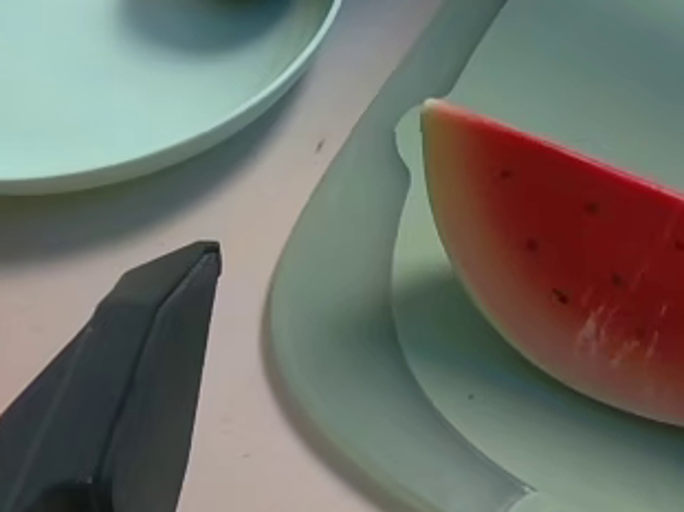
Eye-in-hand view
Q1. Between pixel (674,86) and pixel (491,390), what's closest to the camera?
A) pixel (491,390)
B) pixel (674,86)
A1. A

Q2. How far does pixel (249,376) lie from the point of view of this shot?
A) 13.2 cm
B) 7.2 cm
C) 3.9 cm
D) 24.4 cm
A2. D

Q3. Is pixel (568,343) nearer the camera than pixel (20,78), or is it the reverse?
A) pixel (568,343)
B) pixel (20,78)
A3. A

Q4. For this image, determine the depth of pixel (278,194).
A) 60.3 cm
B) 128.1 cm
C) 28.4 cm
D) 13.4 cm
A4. C

